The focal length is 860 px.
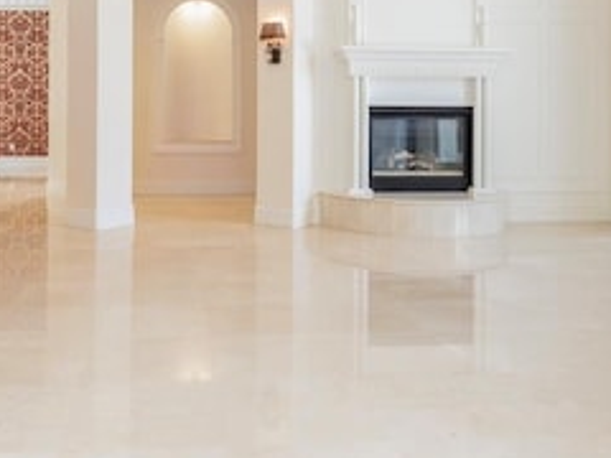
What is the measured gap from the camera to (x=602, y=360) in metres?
4.51

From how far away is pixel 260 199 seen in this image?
29.9 feet

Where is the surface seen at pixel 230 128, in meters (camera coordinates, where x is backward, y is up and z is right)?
(-12.58, 1.51, -1.13)

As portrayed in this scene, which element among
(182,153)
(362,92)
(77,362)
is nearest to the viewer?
(77,362)

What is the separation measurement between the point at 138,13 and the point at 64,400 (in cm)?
895

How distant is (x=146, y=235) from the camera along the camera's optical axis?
8120mm

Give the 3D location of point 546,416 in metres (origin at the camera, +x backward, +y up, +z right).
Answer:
(-3.72, -0.73, 0.96)

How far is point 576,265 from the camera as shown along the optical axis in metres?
7.07

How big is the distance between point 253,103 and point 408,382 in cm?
850

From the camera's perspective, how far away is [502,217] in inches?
357

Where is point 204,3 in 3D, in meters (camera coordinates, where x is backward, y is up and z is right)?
(-12.35, 3.35, -1.50)

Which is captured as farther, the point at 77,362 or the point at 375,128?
the point at 375,128

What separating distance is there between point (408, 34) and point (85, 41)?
11.1ft

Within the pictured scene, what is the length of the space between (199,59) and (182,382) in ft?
30.5

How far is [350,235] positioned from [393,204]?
0.51 meters

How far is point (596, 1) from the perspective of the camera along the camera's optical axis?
940cm

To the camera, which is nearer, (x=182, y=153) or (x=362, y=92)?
(x=362, y=92)

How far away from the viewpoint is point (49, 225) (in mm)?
8505

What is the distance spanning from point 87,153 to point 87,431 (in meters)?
5.41

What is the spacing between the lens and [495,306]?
5.63 metres

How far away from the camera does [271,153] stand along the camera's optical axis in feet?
29.5

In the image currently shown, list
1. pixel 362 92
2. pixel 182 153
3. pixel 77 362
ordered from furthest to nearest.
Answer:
pixel 182 153 > pixel 362 92 > pixel 77 362
